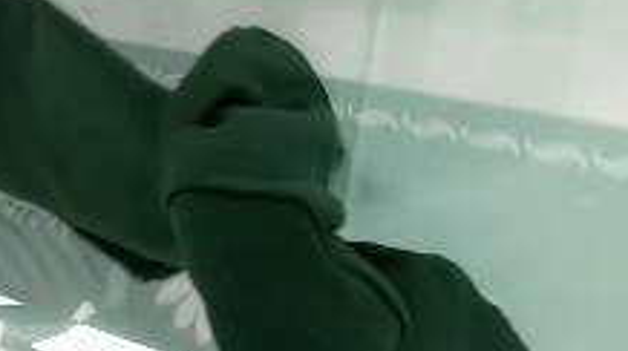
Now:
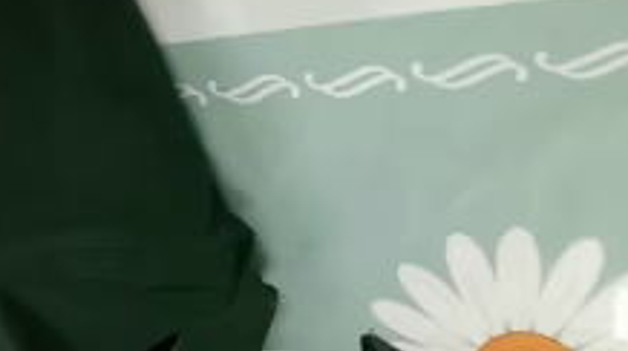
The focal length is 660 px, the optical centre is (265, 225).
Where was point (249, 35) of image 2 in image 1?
[627, 118]
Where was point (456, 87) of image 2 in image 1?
out of view
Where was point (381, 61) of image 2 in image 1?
out of view
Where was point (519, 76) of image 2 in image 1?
out of view
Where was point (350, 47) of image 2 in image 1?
out of view
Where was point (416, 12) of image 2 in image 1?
out of view
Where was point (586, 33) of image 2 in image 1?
out of view
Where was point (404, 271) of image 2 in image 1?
out of view
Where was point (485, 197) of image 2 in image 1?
out of view
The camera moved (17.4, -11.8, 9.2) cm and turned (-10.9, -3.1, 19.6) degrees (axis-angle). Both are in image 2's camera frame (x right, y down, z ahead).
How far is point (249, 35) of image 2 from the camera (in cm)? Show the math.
Same point in image 1: (627, 118)
Lens distortion: small
With the camera's turn undone = (627, 118) rotated by (10.9, 3.1, -19.6) degrees = (616, -157)
Parallax in x = 616 - 249 = 367 px
Pixels from centre = 616 - 265 = 351 px
Depth = (focal length · move right - pixels from centre · move ahead) / parallax = (660 · 17.4 - 351 · 9.2) / 367 = (11484 - 3229.2) / 367 = 8254.8 / 367 = 22.5 cm
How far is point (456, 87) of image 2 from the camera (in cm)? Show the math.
Same point in image 1: out of view, so can't triangulate
Depth ≈ 21.3 cm
